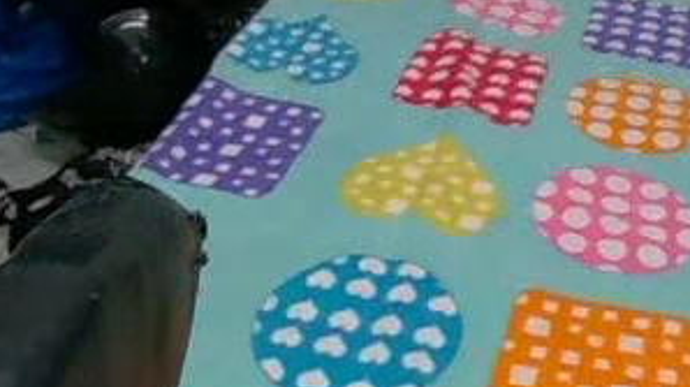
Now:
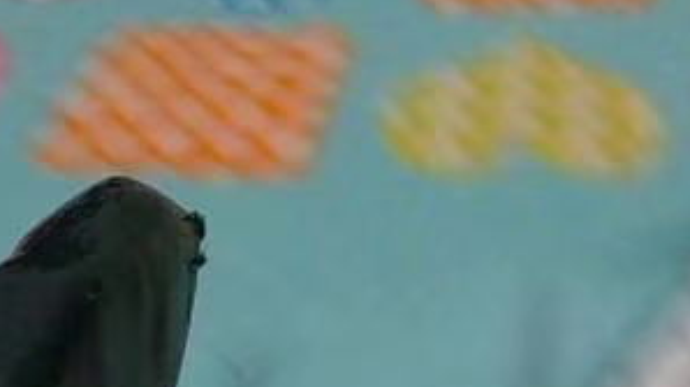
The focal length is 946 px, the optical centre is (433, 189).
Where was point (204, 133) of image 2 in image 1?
out of view
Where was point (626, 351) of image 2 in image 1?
out of view
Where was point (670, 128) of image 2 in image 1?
out of view
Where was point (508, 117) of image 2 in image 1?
out of view
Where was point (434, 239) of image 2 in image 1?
out of view
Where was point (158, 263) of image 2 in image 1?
on the gripper
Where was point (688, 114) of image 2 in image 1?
out of view
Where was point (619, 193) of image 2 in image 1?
out of view
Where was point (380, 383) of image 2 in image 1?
out of view
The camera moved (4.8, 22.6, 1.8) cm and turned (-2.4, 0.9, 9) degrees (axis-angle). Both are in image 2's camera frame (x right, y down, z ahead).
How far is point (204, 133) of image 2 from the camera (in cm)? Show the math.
Match in image 1: out of view, so can't triangulate
Depth by eye ≈ 45.9 cm
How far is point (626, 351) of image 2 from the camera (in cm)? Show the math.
Match in image 1: out of view, so can't triangulate
Depth by eye ≈ 33.5 cm
